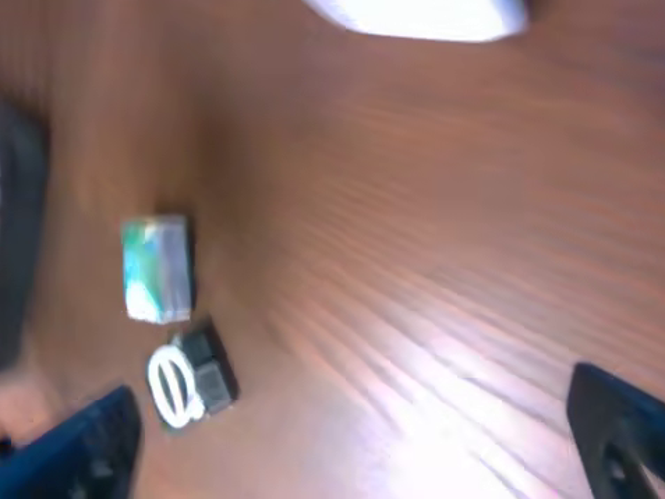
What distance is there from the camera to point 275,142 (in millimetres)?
290

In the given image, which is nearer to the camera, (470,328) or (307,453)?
(470,328)

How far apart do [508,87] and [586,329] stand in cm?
11.3

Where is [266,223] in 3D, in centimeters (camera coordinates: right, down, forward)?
(-4.3, -1.7, 30.0)

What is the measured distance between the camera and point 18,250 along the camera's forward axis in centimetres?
50.0

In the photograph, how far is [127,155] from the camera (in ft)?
1.29

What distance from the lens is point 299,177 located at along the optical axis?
28.1 centimetres

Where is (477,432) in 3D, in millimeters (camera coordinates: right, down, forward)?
(73, 92, 224)

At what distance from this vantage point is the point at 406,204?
9.39 inches

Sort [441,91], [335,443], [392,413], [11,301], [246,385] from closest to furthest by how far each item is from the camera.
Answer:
[441,91], [392,413], [335,443], [246,385], [11,301]

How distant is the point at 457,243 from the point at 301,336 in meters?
0.12

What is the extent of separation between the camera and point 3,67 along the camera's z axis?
1.786 feet

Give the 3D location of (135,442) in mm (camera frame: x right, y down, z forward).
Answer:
(-39, 38, 90)

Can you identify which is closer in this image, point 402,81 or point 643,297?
point 643,297

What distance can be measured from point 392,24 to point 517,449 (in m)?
0.22

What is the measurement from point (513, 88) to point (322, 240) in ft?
0.43

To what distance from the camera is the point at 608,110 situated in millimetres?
181

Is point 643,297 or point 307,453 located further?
point 307,453

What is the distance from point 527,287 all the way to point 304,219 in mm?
135

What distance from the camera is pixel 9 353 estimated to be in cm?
55.0

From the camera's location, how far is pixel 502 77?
0.672ft

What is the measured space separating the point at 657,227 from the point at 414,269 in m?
0.11

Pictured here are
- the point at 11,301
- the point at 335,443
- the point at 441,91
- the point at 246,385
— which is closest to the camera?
the point at 441,91
